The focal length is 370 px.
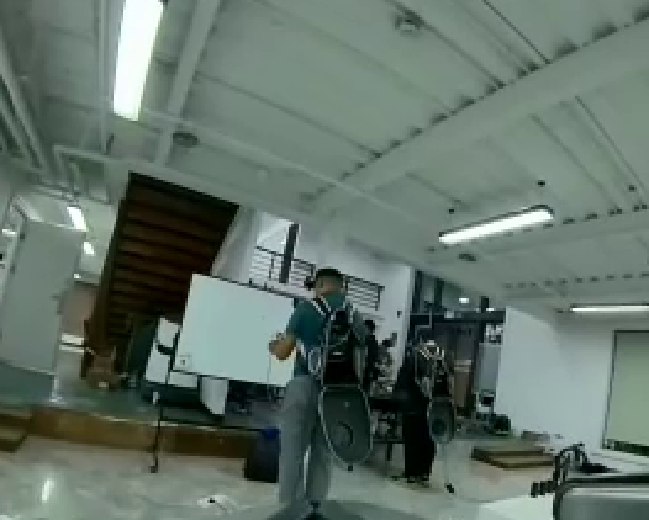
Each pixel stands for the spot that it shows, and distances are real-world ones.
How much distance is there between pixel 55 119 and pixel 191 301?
2.145m

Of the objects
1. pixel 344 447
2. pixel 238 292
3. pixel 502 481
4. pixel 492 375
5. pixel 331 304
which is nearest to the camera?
pixel 344 447

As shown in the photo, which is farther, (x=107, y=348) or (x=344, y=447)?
(x=107, y=348)

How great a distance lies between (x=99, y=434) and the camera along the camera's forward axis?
2670 mm

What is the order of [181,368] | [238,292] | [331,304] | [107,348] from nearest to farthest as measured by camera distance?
[331,304]
[181,368]
[238,292]
[107,348]

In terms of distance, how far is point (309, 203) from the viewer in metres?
4.068

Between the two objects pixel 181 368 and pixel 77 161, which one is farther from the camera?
pixel 77 161

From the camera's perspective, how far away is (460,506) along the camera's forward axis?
2808 millimetres

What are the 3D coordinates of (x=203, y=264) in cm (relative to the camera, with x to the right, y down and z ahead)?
(-156.6, 3.9, 471.1)

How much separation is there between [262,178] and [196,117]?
38.80 inches

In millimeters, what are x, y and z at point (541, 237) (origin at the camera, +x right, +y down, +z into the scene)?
(2222, -281, 3573)

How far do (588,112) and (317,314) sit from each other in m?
2.085

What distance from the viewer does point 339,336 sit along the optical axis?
2.015 metres

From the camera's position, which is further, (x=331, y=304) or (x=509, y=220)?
(x=509, y=220)

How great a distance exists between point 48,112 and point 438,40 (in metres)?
3.185

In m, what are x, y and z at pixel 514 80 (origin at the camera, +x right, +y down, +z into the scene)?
(1.086, -1.069, 1.987)

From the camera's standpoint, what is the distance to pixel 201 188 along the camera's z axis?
3.683 meters

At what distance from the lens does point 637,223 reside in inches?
108.08

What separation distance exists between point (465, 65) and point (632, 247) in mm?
3065

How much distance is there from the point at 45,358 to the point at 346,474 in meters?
3.984

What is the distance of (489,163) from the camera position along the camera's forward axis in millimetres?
2836

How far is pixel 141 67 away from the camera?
5.998 ft

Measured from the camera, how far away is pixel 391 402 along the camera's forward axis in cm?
378.9
